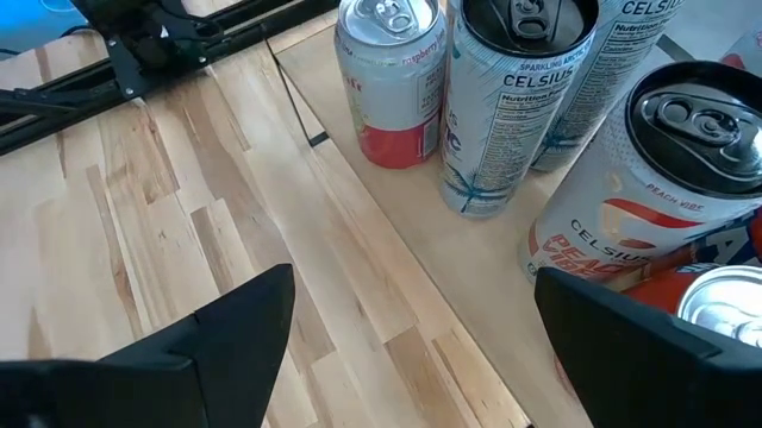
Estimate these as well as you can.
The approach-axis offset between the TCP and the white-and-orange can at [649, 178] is 1.1 inches.
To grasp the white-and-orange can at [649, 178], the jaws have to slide right.
